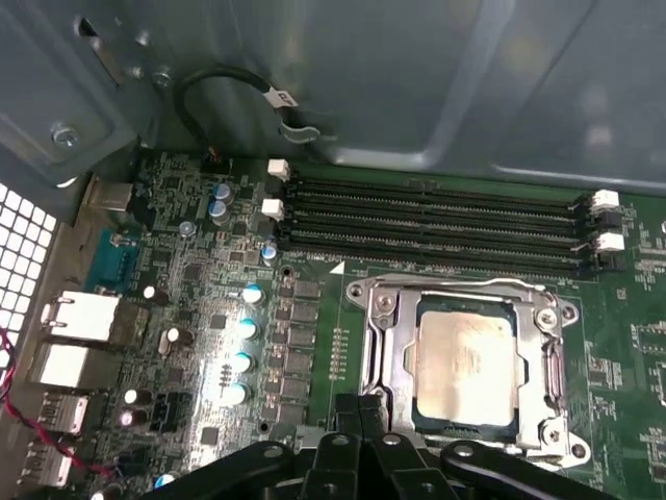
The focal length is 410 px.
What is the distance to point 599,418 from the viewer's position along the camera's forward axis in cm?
16.8

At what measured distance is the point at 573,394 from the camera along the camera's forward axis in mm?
171

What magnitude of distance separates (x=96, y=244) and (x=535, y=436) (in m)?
0.198

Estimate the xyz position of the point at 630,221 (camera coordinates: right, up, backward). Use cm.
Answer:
(14.4, 1.6, -19.6)

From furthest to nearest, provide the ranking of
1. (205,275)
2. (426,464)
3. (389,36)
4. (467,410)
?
(205,275) → (467,410) → (389,36) → (426,464)

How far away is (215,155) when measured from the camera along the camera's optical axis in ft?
0.632

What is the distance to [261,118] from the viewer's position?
18.0 centimetres

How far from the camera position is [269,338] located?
0.178 meters

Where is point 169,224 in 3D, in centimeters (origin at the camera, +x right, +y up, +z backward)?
(-7.6, 1.4, -19.5)

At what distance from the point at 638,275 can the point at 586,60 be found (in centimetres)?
10.8

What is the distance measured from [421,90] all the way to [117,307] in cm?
14.1

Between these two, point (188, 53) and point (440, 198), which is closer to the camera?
point (188, 53)

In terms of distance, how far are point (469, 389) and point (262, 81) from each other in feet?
0.478

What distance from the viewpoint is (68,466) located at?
14.9cm

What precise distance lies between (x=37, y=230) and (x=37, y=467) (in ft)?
0.282

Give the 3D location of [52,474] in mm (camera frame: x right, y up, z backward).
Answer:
(-101, -80, -148)

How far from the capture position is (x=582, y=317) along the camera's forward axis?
7.13 inches

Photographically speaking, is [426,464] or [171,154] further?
[171,154]

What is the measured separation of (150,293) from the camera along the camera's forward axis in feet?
0.566

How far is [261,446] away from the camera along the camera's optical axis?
4.27 inches

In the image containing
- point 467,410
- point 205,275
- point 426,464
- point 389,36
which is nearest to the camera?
point 426,464

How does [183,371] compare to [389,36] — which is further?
[183,371]
